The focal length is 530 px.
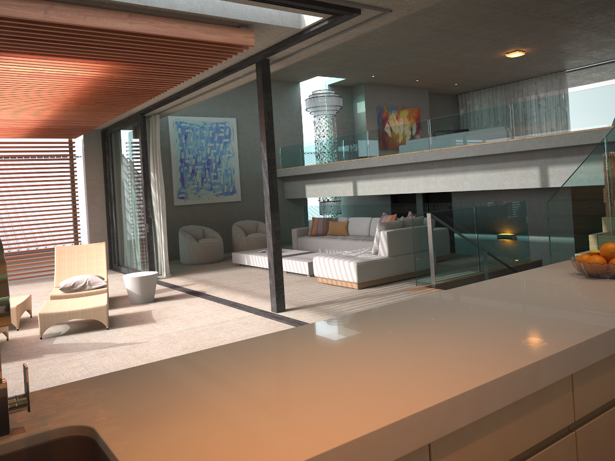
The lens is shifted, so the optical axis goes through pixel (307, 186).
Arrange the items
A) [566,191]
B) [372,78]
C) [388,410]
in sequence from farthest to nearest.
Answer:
[372,78] → [566,191] → [388,410]

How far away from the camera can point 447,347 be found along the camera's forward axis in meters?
1.58

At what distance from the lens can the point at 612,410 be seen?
5.50ft

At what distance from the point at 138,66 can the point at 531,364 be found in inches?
194

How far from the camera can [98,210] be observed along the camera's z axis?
11153 mm

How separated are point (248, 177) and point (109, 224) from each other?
140 inches

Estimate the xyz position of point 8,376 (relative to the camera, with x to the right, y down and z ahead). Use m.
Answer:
(-2.53, 1.61, 4.49)

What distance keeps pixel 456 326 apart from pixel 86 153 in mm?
10643

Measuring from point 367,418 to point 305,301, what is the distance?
563 centimetres

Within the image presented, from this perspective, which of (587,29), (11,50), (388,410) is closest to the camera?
(388,410)

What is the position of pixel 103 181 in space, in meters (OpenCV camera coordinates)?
(-4.32, -0.09, 11.25)

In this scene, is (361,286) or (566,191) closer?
(566,191)

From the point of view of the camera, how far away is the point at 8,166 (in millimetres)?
17296

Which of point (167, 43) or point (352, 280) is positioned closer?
point (167, 43)

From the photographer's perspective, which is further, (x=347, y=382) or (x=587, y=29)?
(x=587, y=29)

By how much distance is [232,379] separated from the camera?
1.43 metres

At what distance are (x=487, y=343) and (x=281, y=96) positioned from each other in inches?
501

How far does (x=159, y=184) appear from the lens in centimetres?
947

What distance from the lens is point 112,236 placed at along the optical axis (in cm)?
1120

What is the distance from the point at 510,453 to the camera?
4.47ft

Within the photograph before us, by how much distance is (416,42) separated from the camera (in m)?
11.0

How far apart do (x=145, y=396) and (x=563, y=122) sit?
25.1 feet

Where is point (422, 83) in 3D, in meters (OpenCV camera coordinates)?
(3.39, -3.01, 15.62)
